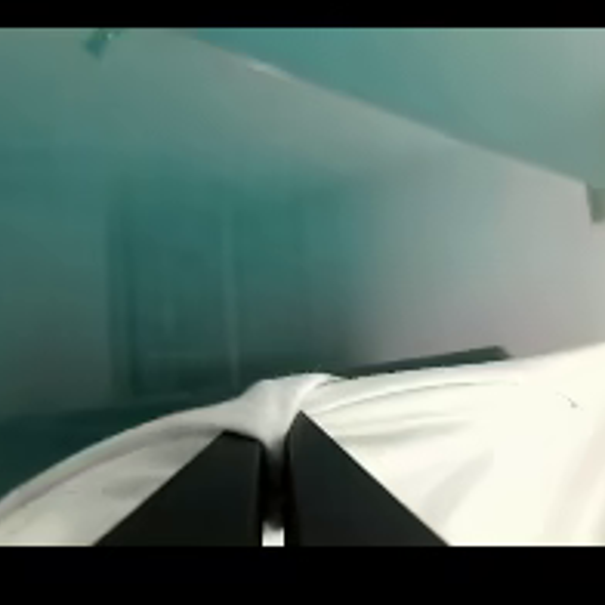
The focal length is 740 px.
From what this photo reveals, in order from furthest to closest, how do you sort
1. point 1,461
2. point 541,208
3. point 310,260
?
1. point 541,208
2. point 310,260
3. point 1,461

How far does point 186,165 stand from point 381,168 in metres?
0.162

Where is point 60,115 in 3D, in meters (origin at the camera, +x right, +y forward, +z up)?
(-0.103, 0.313, 0.080)

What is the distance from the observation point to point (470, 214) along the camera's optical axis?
0.557 meters

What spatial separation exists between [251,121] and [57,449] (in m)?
0.203

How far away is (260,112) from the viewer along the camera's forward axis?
40.5 centimetres

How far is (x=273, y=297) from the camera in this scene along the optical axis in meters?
0.392

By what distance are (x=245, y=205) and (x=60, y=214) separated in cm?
10.9

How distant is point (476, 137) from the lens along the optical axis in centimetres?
58.0

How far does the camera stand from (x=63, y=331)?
11.74 inches

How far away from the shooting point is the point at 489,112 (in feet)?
1.974

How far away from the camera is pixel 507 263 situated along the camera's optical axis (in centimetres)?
59.0

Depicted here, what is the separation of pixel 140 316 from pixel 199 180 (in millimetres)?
80

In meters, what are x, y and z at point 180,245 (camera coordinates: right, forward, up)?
(-0.058, 0.351, 0.027)

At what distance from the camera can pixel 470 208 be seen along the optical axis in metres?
0.558

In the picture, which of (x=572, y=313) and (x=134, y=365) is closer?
(x=134, y=365)

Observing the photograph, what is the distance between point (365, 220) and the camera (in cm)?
46.1

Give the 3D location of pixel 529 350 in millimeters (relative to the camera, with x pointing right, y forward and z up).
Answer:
(178, 592, -38)

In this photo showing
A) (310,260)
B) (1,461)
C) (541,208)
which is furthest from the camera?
(541,208)

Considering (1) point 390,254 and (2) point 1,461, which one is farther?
(1) point 390,254

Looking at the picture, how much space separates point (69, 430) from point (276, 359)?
12.3 cm

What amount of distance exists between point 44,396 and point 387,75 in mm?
326

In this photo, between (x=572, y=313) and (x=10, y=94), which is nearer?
(x=10, y=94)
